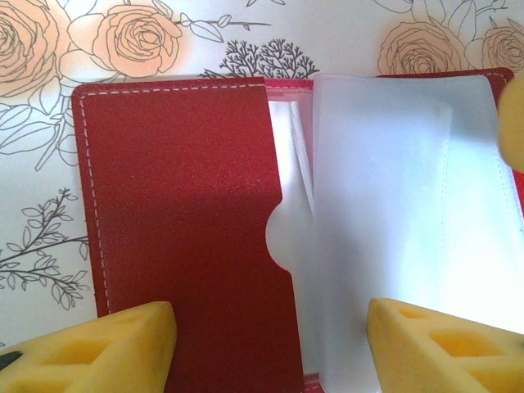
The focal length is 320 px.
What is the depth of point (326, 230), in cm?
10.7
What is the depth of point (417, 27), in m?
0.126
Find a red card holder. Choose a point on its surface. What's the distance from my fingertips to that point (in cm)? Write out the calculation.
Where the fingertips would meet: pixel (270, 313), depth ~ 9.4 cm
Red card holder: pixel (181, 183), depth ~ 10.0 cm
Ahead = object depth - fingertip depth = 10.0 - 9.4 = 0.6 cm
Right of the fingertips ~ -2.8 cm
Down from the fingertips ~ -3.8 cm
Straight-line distance = sqrt(ahead**2 + right**2 + down**2) = sqrt(0.6**2 + (-2.8)**2 + (-3.8)**2) = 4.8 cm
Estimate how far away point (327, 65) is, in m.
0.117
